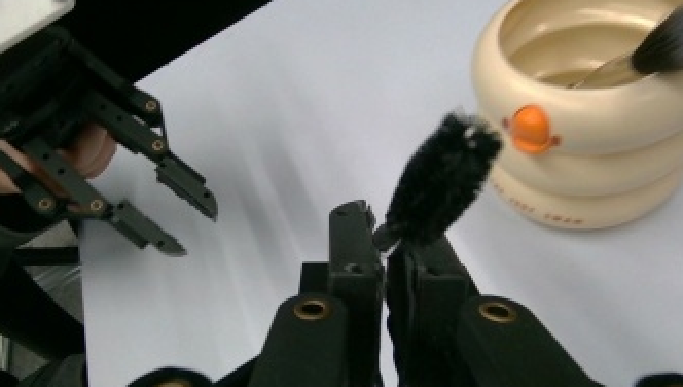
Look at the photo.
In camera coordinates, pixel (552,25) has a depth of 24 centimeters.
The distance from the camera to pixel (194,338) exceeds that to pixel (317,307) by 22 centimeters.
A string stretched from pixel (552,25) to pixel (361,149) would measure 15 centimeters.
